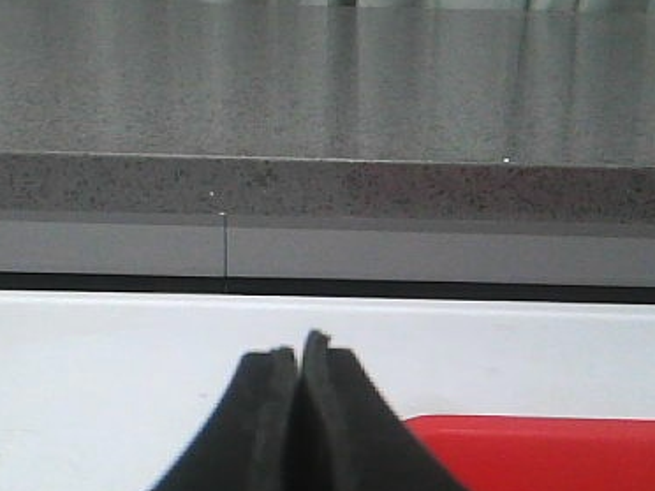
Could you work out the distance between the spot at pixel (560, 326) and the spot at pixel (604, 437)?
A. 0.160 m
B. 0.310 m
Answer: A
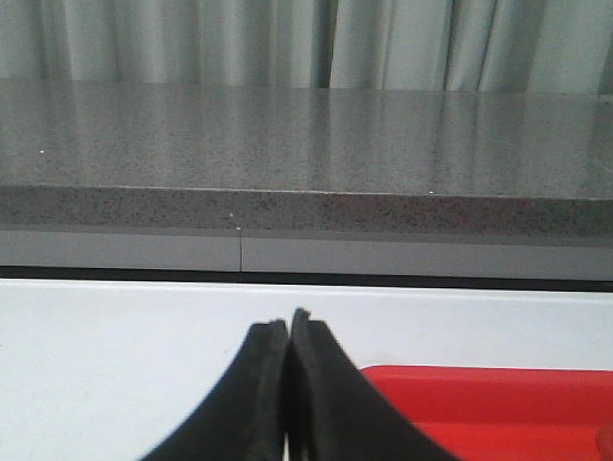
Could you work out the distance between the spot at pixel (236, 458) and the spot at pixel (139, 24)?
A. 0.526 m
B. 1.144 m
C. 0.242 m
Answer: B
